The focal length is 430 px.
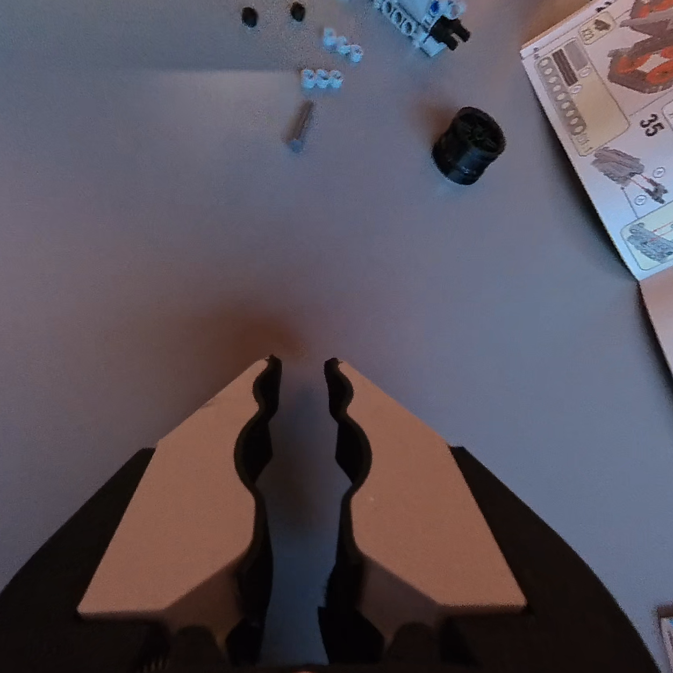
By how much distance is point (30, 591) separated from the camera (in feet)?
0.190

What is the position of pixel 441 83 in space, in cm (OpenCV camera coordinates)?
(5.8, -14.2, 28.3)

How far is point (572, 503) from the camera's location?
187 mm

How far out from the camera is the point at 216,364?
152 mm

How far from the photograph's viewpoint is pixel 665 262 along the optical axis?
0.873ft

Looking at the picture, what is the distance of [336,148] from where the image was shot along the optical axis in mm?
224

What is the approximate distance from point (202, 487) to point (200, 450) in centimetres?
1.2

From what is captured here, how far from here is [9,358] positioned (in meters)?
0.127

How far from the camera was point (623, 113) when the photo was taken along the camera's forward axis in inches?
10.88

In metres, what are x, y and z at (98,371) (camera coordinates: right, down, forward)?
(-0.078, 0.013, 0.135)

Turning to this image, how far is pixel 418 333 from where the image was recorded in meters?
0.195

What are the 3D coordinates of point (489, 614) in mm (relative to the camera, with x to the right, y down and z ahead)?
(22, 41, 59)

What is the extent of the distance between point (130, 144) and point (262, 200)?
0.054 meters

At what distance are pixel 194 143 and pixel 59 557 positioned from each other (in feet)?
0.563

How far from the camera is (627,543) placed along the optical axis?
19.0cm

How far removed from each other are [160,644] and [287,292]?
0.449 feet
